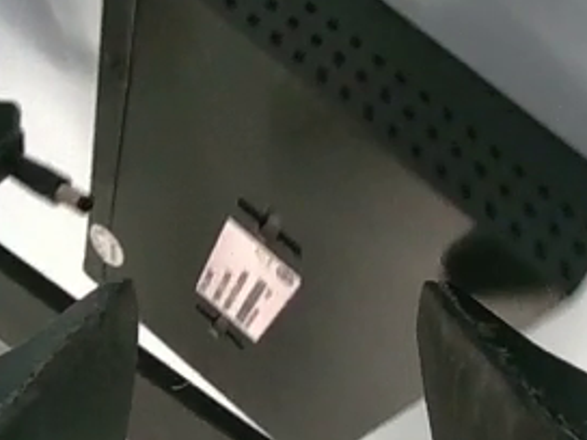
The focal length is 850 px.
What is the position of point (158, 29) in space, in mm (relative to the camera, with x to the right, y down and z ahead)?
(-25, -35, 156)

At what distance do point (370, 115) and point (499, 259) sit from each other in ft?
0.11

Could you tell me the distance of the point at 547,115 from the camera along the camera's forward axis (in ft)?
0.47

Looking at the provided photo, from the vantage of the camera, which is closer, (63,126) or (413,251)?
(413,251)

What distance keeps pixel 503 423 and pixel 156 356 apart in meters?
0.31

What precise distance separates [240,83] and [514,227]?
5.4 cm

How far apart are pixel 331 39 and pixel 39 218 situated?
0.26 meters

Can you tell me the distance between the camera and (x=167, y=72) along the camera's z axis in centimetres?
16.5

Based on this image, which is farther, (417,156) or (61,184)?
(61,184)

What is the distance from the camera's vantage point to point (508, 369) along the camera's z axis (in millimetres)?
100

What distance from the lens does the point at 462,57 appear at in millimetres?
147

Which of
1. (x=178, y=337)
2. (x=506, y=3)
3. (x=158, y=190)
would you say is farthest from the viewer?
(x=178, y=337)

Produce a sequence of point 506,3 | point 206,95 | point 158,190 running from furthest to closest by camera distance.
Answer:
point 158,190, point 206,95, point 506,3

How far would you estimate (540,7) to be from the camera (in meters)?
0.13

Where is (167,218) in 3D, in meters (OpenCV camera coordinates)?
(-0.031, 0.000, 0.209)

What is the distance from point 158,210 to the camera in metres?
0.21

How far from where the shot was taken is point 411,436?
0.28 metres

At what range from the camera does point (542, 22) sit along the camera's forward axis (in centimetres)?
13.2

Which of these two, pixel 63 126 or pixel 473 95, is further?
pixel 63 126

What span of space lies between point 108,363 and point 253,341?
10.8cm

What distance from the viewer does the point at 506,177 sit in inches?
5.56

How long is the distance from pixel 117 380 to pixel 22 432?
4.1 cm

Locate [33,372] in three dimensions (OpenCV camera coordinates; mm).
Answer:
(-29, 17, 95)
